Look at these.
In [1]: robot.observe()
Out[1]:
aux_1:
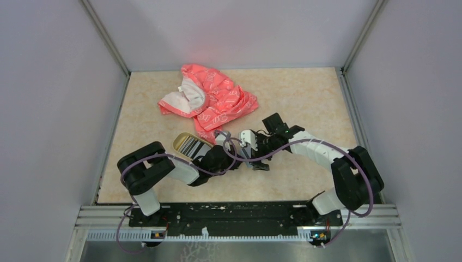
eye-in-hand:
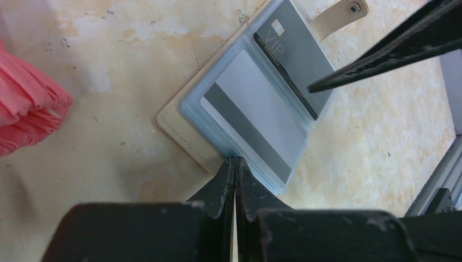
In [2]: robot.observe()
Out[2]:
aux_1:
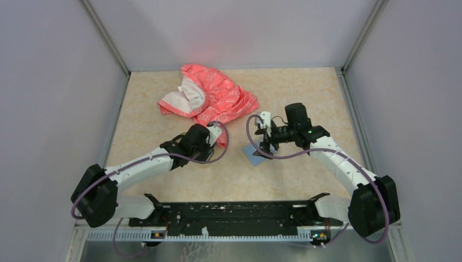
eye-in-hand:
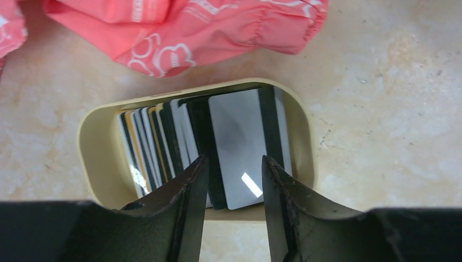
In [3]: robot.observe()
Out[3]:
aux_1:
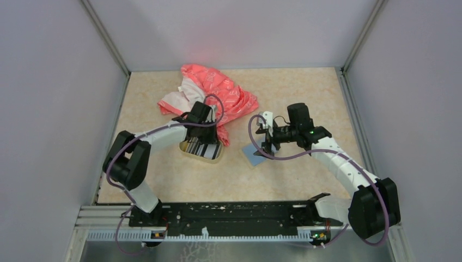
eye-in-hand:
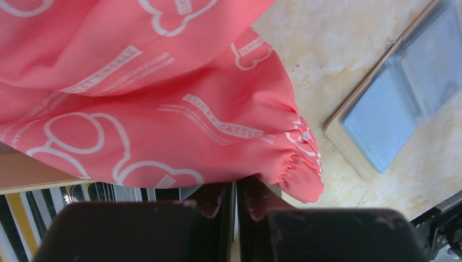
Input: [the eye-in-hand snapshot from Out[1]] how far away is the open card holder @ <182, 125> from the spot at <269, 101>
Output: The distance of the spot at <269, 101> from the open card holder @ <182, 125> is about 0.066 metres.
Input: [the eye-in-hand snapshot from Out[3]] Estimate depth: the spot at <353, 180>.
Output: The z-distance from the camera to the spot at <353, 180> is 0.249 metres.
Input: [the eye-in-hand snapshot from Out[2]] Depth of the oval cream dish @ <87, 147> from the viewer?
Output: The depth of the oval cream dish @ <87, 147> is 0.198 metres.
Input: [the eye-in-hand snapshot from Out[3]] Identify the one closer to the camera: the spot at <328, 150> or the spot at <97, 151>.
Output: Of the spot at <97, 151> and the spot at <328, 150>, the one nearer the lens is the spot at <97, 151>.
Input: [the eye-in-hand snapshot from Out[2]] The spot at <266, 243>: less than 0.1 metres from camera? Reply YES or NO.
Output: NO
